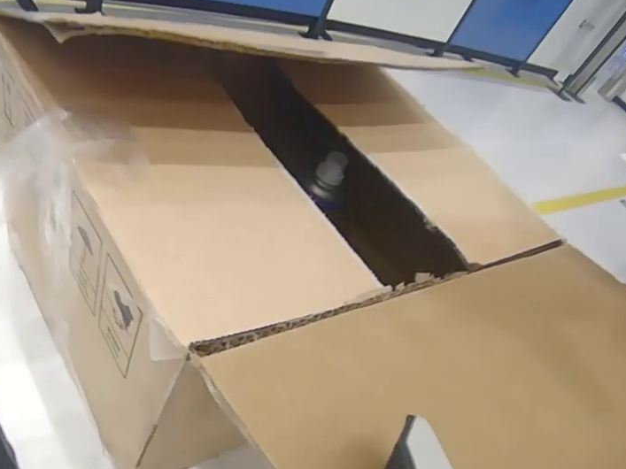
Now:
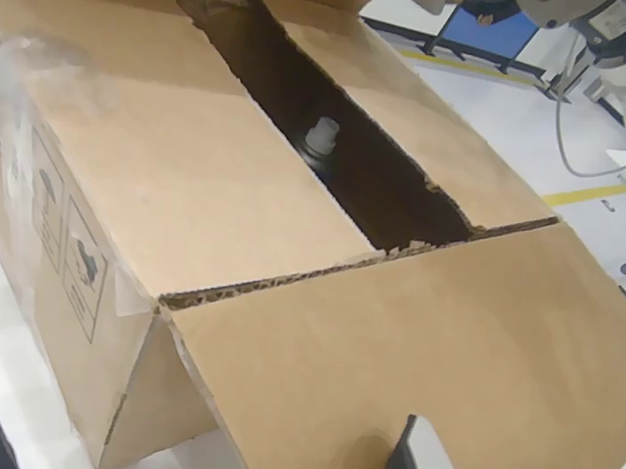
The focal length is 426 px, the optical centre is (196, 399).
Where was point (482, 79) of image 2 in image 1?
[492, 83]
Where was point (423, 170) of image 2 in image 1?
[423, 212]
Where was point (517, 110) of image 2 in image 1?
[529, 112]
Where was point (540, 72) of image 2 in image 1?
[552, 73]
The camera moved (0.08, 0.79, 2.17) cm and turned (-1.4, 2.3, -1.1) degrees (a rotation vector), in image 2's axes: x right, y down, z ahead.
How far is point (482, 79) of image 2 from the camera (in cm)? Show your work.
Same point in image 1: (492, 83)
Lens distortion: too large to triangulate
Depth by eye ~ 344.4 cm
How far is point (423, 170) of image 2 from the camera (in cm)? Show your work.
Same point in image 1: (423, 212)
Lens distortion: too large to triangulate
Depth by eye ~ 22.1 cm
